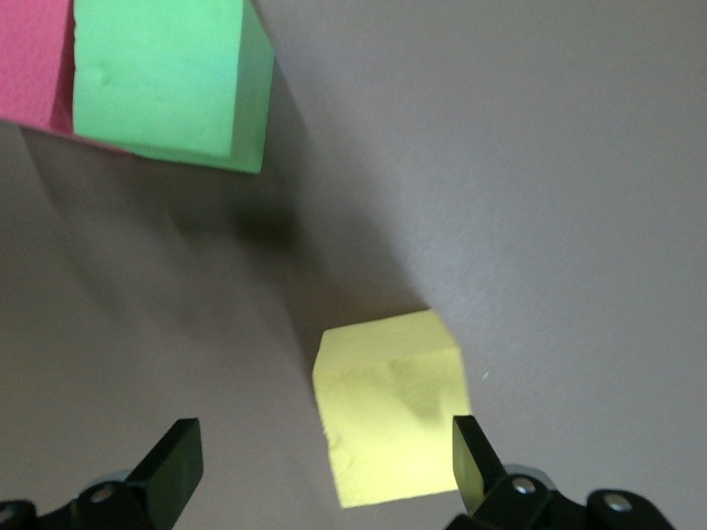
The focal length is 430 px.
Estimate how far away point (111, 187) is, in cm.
21.5
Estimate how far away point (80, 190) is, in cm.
21.6
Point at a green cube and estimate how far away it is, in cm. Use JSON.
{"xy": [166, 77], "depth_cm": 14.9}
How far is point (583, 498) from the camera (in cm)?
23.1
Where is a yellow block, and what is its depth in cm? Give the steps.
Location: (387, 403)
Opposite edges: (323, 423), (467, 395)
Size in pixels = √((467 − 323)² + (423 − 395)²) = 147 px
True size ≈ 5.5 cm
Depth = focal length × true size ÷ size in pixels = 430 × 5.5 ÷ 147 = 16.1 cm
